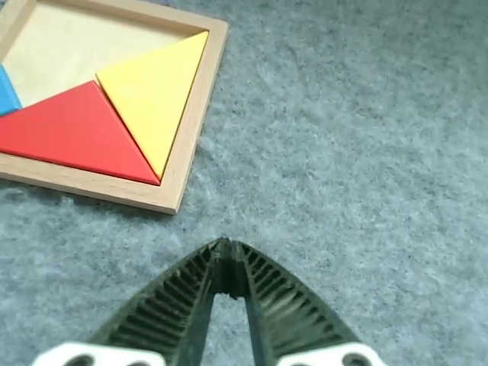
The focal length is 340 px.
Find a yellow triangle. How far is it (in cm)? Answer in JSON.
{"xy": [148, 87], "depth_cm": 18.1}
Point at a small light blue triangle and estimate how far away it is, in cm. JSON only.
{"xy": [11, 104], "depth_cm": 16.4}
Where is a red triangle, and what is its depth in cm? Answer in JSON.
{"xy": [73, 129], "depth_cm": 16.5}
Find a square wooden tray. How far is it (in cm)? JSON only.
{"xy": [130, 26], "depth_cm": 20.3}
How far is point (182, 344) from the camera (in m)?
0.08
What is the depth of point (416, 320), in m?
0.16
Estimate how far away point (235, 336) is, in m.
0.15
